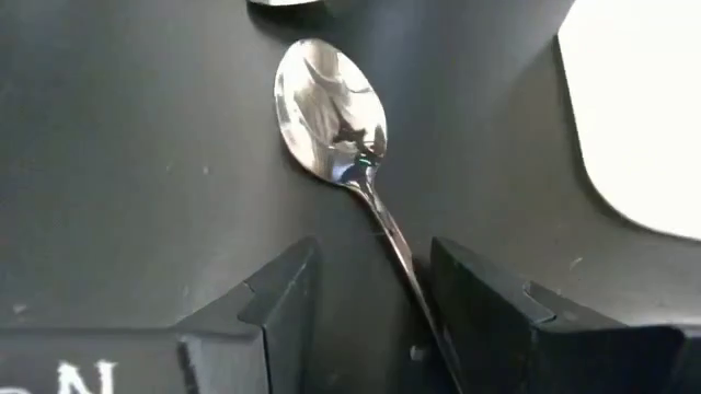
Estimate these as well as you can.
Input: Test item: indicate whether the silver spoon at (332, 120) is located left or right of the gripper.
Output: That's left.
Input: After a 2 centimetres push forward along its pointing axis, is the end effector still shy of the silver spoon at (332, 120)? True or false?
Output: true
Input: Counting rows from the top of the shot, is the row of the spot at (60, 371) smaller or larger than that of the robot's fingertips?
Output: The row number is larger for the spot at (60, 371).
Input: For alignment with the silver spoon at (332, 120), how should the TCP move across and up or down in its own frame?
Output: Move the gripper 1.6 centimetres left and 3.6 centimetres up.
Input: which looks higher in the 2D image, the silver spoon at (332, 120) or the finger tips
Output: In the 2D image, the silver spoon at (332, 120) appears higher than the finger tips.
